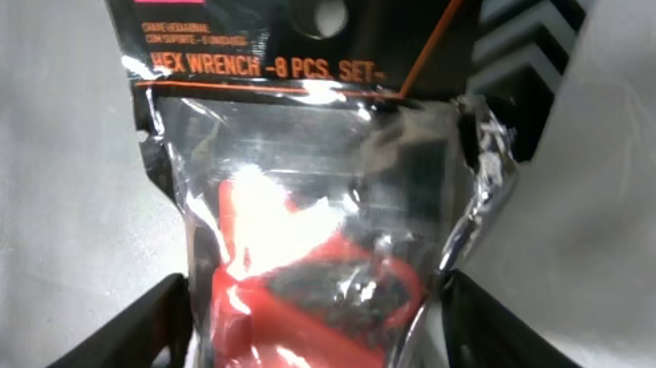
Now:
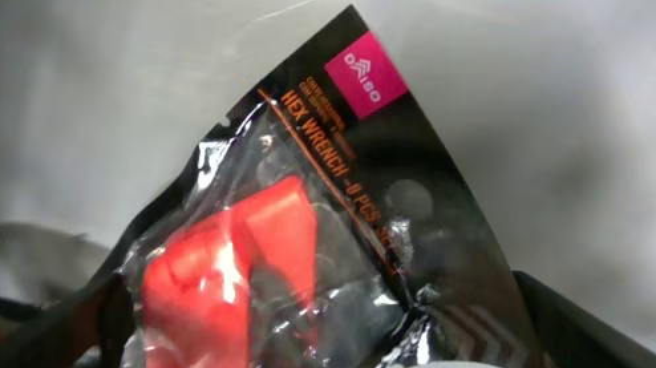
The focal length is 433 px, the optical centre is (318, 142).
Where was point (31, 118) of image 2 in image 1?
out of view
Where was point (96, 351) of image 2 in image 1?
on the gripper
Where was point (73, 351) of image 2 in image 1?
on the gripper
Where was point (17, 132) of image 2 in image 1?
out of view
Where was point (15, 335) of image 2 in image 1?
on the gripper
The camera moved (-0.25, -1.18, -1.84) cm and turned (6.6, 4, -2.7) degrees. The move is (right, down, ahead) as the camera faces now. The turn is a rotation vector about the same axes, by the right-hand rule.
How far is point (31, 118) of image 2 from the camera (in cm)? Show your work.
Same point in image 1: out of view, so can't triangulate
Depth by eye ≈ 11.0 cm
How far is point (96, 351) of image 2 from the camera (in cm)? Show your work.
Same point in image 1: it moves with the camera, so can't triangulate
Depth by eye ≈ 8.2 cm
